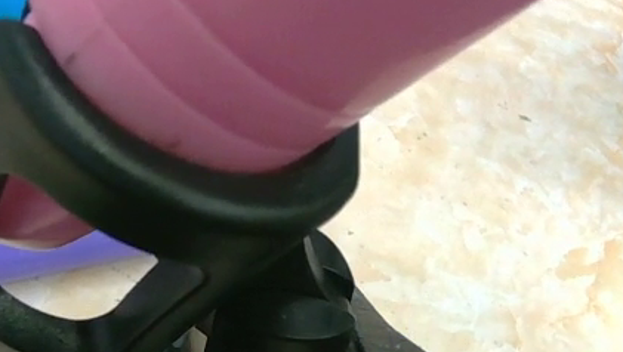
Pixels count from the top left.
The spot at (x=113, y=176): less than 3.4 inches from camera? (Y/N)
Y

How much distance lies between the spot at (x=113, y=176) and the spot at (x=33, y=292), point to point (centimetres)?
roughly 22.4 centimetres

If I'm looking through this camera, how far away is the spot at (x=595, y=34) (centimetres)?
The depth is 49.5 centimetres.

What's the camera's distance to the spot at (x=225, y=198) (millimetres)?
The spot at (x=225, y=198) sits about 63 millimetres away.

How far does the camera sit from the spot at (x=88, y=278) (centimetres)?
Its depth is about 26.6 centimetres.

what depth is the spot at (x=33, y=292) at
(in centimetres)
About 25.6 centimetres.

